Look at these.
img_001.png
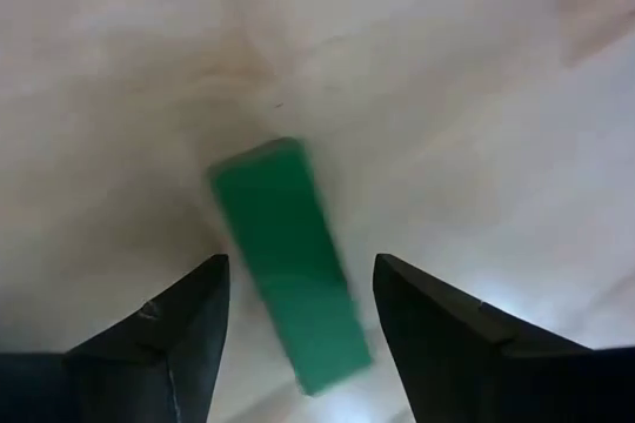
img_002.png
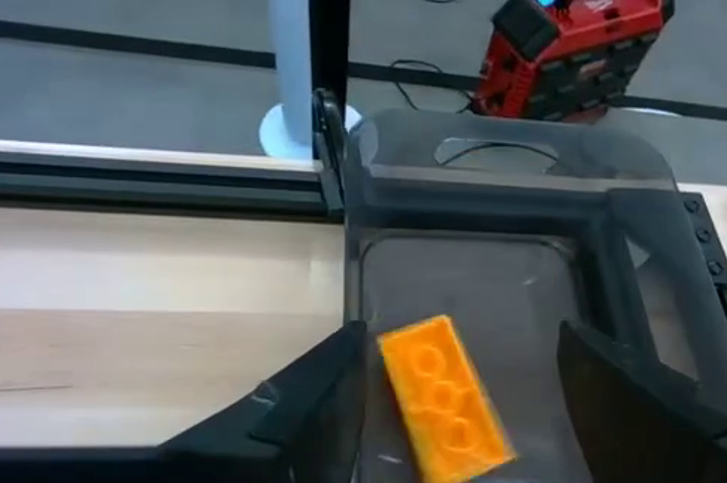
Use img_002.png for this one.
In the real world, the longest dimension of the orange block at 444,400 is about 64 mm.
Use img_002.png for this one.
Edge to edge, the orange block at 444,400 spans 34 mm.
